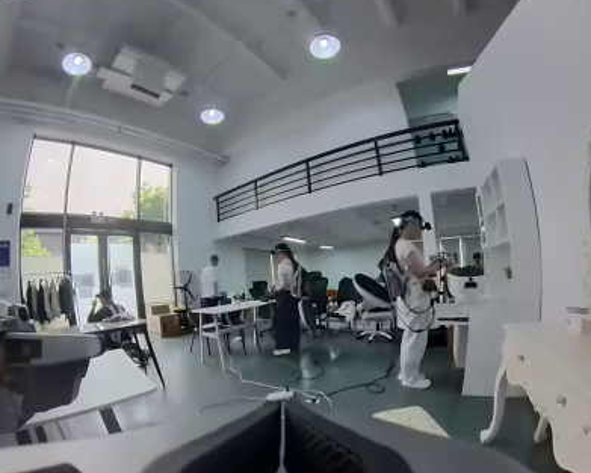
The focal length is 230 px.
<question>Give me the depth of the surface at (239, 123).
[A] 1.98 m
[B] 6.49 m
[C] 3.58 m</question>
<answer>B</answer>
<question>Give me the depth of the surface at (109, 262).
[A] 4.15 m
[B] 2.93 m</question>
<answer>A</answer>
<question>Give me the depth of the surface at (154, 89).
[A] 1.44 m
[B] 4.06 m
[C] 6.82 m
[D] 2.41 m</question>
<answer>B</answer>
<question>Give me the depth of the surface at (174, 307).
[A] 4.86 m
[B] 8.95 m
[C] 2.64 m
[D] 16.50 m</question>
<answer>A</answer>
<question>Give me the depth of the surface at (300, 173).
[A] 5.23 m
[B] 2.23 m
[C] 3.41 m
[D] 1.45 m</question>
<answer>A</answer>
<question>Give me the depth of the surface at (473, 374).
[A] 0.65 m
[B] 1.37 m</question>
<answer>B</answer>
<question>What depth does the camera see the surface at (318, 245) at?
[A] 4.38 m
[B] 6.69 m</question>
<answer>B</answer>
